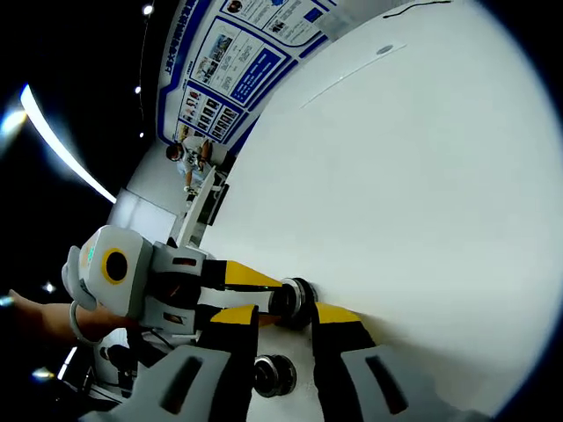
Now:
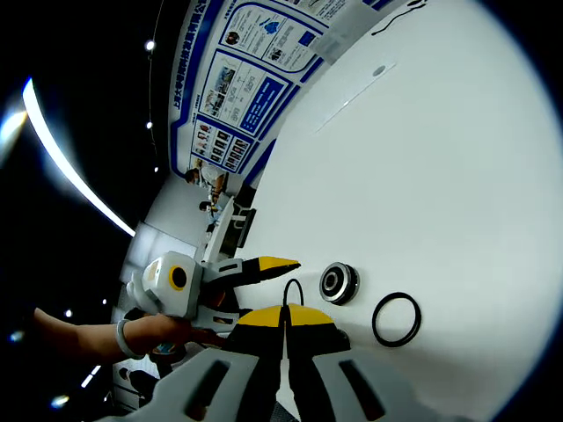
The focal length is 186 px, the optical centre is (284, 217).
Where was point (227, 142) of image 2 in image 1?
[215, 111]
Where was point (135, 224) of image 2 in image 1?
[116, 191]
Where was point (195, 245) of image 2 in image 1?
[175, 213]
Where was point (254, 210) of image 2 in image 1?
[227, 186]
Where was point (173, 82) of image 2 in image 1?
[167, 46]
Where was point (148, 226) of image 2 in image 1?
[129, 193]
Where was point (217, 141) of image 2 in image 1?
[206, 109]
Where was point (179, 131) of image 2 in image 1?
[167, 97]
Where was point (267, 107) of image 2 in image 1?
[261, 78]
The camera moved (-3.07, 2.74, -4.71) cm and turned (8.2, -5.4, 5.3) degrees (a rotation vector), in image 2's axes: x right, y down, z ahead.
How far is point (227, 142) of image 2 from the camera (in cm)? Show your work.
In image 1: (215, 111)
Lens distortion: too large to triangulate
Estimated depth ≈ 288.8 cm
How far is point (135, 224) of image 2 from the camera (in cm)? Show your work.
In image 1: (116, 191)
Lens distortion: too large to triangulate
Estimated depth ≈ 335.6 cm
